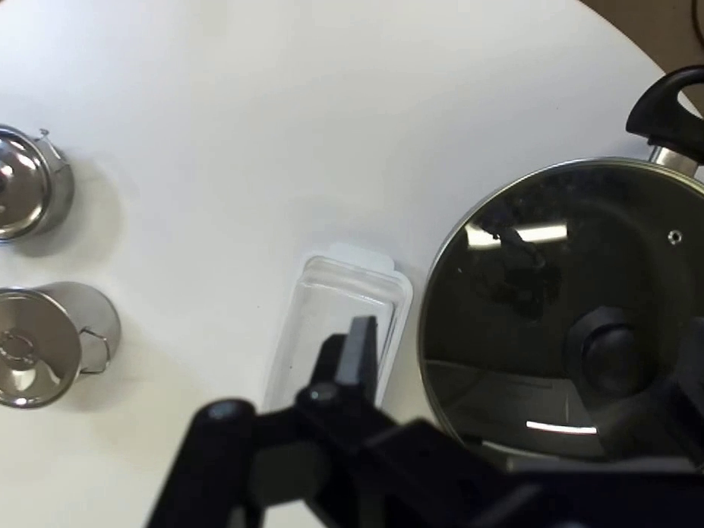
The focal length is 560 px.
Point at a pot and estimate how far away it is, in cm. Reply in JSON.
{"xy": [4, 177], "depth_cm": 45.3}
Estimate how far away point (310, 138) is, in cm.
48.3
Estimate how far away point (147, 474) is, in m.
0.53
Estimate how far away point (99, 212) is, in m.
0.50
